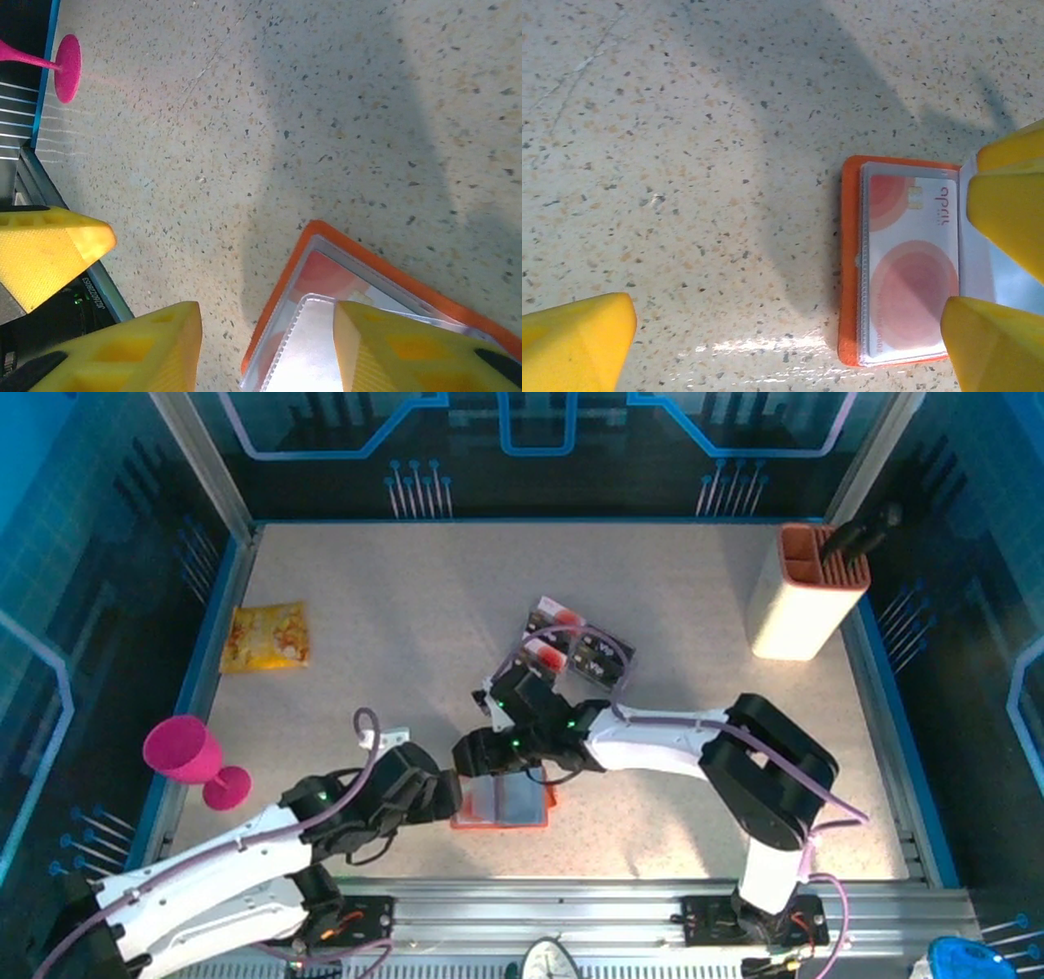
Between the surface at (1032, 242) and the card holder @ (850, 269), the more distant from the lens is the card holder @ (850, 269).
From the viewpoint of this photo, the surface at (920, 45) is 182mm away.
The camera depth at the surface at (606, 120) is 143mm.
Looking through the camera, the surface at (626, 285) is about 140mm away.
Given the surface at (655, 156) and the surface at (963, 98), the farther one from the lens is the surface at (963, 98).
The segment joining the card holder @ (850, 269) and the surface at (626, 285) has a length of 104mm.
Seen from the camera, the surface at (869, 240) lies at a depth of 152mm.
